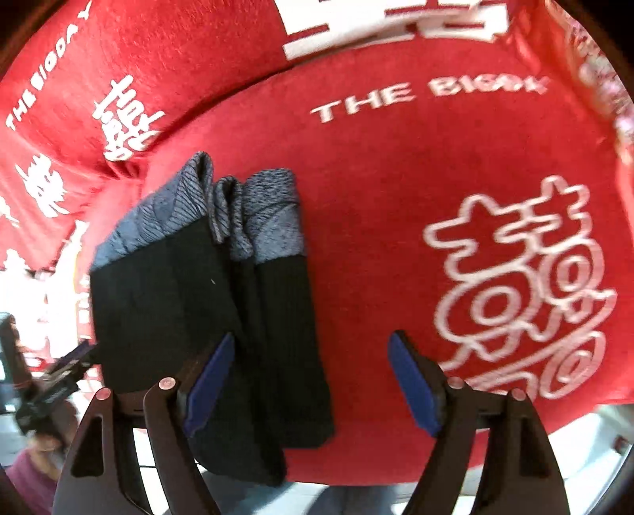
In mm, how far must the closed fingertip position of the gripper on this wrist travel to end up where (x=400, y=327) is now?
57

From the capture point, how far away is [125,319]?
0.508 feet

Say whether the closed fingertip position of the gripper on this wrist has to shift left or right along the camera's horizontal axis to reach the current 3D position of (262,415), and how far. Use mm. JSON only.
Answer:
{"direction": "left", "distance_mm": 27}

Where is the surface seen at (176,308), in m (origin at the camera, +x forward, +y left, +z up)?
(0.132, 0.083, -0.023)

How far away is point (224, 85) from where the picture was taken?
0.724ft

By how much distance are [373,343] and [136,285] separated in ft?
0.572

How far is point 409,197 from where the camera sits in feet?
0.500

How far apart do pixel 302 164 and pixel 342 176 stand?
0.038 metres

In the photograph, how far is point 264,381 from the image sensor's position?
11.3cm

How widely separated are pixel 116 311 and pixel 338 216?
0.664 feet

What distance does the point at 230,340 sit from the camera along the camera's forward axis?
0.348 feet

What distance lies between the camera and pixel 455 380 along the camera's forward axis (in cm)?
6.9

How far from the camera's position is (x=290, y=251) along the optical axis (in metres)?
0.123

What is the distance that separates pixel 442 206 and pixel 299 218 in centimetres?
9.6

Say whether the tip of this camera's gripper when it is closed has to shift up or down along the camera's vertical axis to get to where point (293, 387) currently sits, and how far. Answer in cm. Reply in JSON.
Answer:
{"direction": "down", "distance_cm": 2.4}

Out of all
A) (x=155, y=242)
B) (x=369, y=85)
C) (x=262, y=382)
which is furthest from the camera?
(x=369, y=85)

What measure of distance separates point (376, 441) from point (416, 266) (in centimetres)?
12.9

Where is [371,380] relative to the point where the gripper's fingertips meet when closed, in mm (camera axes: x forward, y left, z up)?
(18, -39, -37)

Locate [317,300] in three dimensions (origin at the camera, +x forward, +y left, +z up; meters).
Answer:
(0.166, -0.004, -0.021)

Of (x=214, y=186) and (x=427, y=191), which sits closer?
(x=214, y=186)

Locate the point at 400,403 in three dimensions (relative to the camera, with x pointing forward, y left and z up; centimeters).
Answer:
(13.9, -6.1, -9.0)

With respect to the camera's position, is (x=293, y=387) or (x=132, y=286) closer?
(x=293, y=387)

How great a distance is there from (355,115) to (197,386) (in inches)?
8.65

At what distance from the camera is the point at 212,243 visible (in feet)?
0.362

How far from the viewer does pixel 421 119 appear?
0.514 ft

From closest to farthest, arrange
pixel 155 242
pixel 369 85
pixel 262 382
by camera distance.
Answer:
pixel 262 382
pixel 155 242
pixel 369 85

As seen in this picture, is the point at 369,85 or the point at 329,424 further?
the point at 369,85
